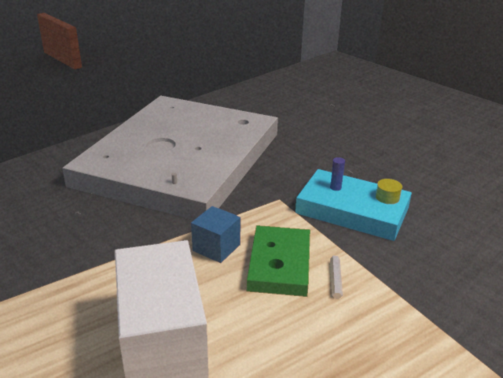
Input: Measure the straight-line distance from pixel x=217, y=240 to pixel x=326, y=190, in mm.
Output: 110
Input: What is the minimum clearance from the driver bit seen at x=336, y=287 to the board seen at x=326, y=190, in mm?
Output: 42
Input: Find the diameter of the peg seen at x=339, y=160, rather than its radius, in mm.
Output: 9
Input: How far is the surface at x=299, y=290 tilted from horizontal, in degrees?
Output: 90
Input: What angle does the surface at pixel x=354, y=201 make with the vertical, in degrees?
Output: 90
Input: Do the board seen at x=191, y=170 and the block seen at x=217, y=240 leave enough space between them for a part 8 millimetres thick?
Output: yes
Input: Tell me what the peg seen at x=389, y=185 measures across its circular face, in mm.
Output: 19
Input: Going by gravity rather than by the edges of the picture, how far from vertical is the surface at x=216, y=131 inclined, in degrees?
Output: 90
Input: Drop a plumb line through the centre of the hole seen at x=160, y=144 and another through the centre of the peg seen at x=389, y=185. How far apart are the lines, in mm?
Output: 203
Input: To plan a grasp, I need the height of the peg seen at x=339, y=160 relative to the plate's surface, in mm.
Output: 25
